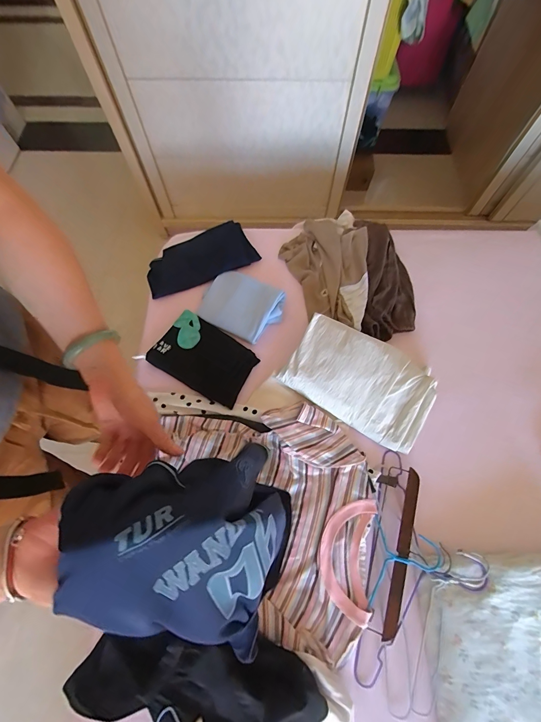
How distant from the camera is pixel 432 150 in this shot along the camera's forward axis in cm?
184.5

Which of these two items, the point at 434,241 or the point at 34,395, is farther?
the point at 434,241

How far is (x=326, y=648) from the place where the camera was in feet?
1.930

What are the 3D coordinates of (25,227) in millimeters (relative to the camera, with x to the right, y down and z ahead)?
(-246, -133, 321)

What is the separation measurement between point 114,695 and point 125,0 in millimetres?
1494

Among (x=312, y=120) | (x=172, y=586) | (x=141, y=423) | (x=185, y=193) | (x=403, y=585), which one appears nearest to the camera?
(x=172, y=586)

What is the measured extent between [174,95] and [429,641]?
5.026ft

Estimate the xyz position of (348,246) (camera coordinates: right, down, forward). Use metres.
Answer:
(0.216, -0.318, 0.889)

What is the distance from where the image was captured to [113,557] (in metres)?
0.230

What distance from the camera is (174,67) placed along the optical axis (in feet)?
3.062

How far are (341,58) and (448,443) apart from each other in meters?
1.090

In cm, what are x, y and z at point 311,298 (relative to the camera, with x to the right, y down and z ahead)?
(11.2, -17.0, 87.6)

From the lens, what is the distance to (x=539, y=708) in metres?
0.540

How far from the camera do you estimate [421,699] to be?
1.851ft

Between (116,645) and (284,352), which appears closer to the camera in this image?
(116,645)

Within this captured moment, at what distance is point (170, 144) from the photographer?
1.159m

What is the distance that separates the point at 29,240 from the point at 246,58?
94.6cm

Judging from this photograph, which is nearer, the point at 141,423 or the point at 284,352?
the point at 141,423

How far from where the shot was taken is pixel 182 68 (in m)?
0.938

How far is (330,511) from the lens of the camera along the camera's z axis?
66.7 cm

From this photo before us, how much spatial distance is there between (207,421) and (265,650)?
0.433 meters

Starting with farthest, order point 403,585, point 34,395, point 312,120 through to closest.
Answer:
1. point 312,120
2. point 403,585
3. point 34,395

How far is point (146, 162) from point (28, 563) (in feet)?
4.267
